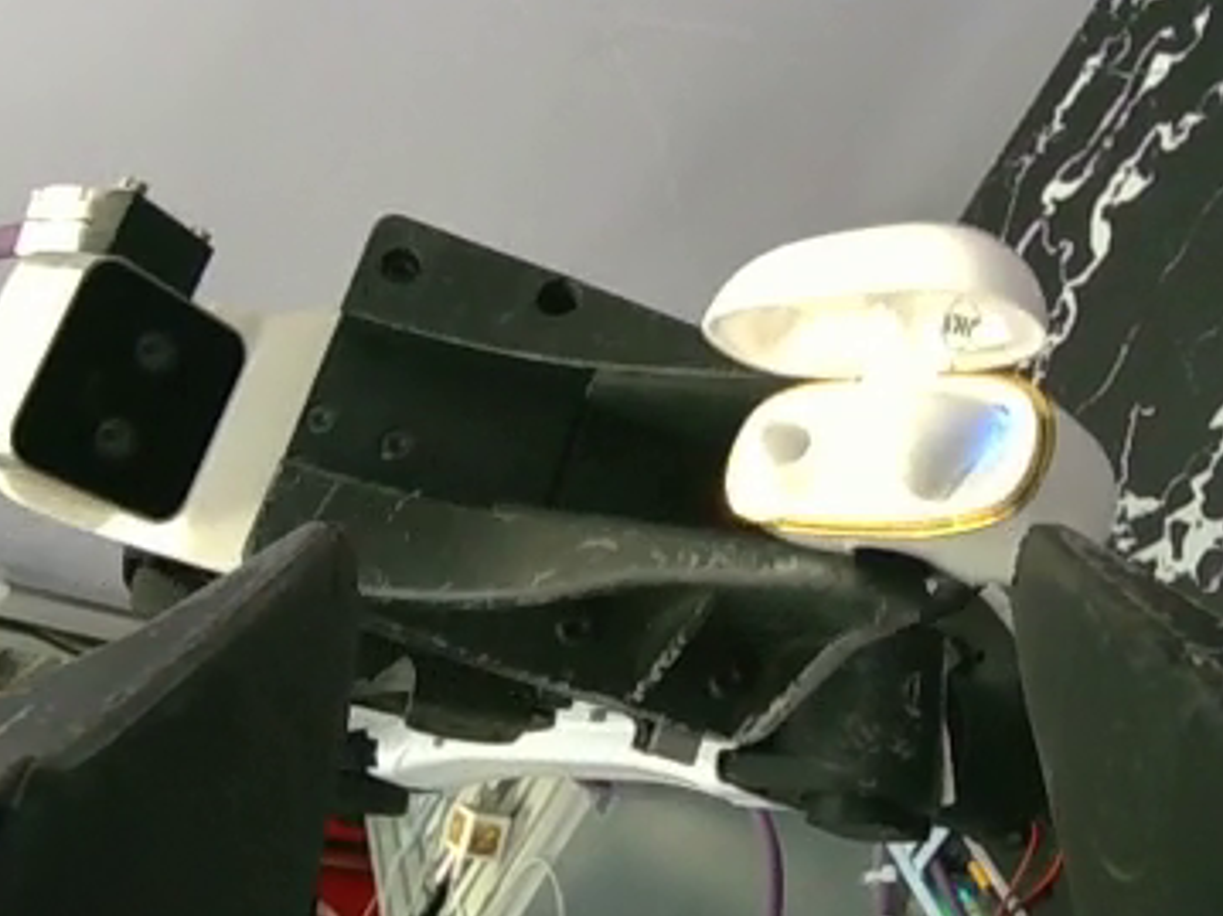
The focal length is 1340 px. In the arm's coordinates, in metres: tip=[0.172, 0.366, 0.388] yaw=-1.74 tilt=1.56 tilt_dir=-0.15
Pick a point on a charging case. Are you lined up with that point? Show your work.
Charging case: pixel (918, 447)
Where the gripper would land if it went straight down: right of the picture
Gap right in the picture ~ 0.009 m, ignoring height (the point only appears left of the landing spot because of the viewpoint)
Gap up in the picture ~ 0.022 m
Picture right, in the arm's axes = (cos(yaw), sin(yaw)) = (cos(-1.74), sin(-1.74)) = (-0.168, -0.986)
Picture up, in the arm's axes = (-sin(yaw), cos(yaw)) = (0.986, -0.168)
Move = gap right * picture right + gap up * picture up = 0.009 * (-0.168, -0.986) + 0.022 * (0.986, -0.168) = (0.020, -0.013) m
New position = tip + move = (0.172, 0.366) + (0.020, -0.013) = (0.192, 0.353) m
Length of the move = sqrt(0.020**2 + (-0.013)**2) = 0.024 m
Lined up (within 0.02 m)? 0.024 >= 0.02, so no
